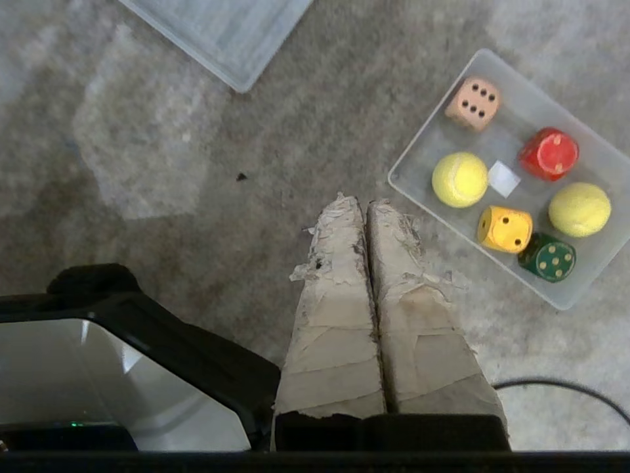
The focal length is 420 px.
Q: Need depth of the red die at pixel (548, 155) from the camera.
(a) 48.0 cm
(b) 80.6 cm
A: (a) 48.0 cm
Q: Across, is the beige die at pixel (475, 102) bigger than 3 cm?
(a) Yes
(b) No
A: (a) Yes
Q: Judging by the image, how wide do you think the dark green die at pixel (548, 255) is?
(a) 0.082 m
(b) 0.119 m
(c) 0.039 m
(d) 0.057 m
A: (d) 0.057 m
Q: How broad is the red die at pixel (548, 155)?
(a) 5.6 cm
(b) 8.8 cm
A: (a) 5.6 cm
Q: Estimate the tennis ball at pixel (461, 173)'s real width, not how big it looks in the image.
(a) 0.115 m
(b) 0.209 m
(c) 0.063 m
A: (c) 0.063 m
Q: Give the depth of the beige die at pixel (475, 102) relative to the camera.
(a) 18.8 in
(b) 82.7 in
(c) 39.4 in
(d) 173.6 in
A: (a) 18.8 in
